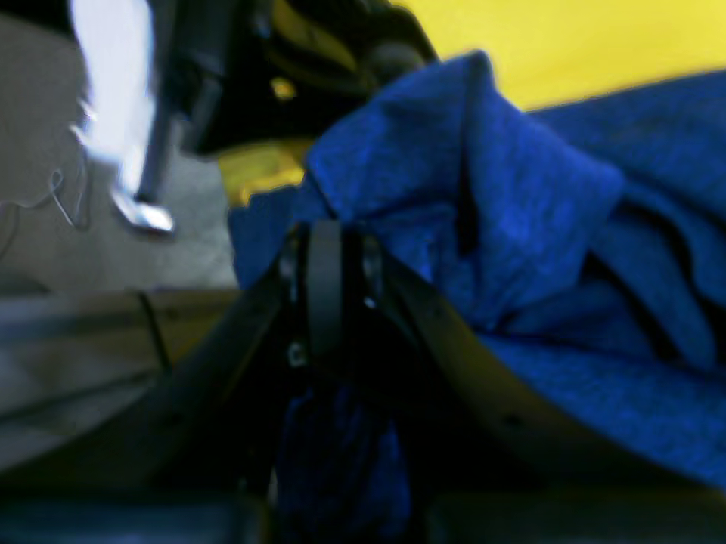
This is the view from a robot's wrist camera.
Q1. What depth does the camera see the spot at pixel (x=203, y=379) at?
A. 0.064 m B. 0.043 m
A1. A.

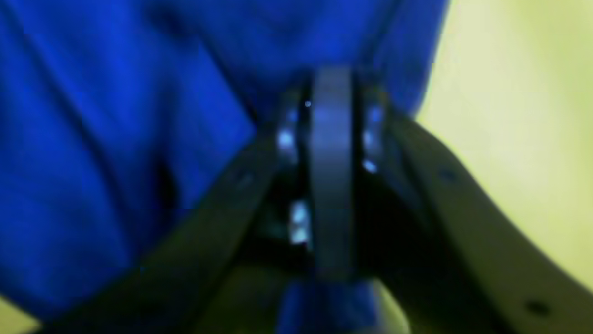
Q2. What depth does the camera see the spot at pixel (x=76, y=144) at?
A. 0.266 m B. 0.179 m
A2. B.

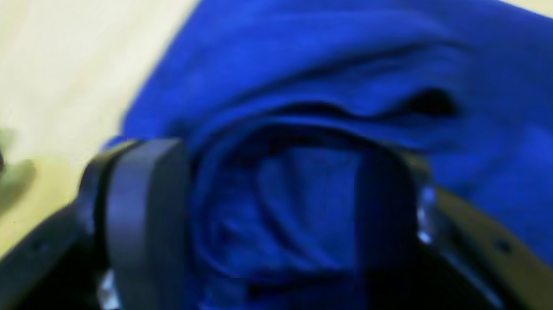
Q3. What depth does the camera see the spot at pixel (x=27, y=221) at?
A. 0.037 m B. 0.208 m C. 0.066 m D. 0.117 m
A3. B.

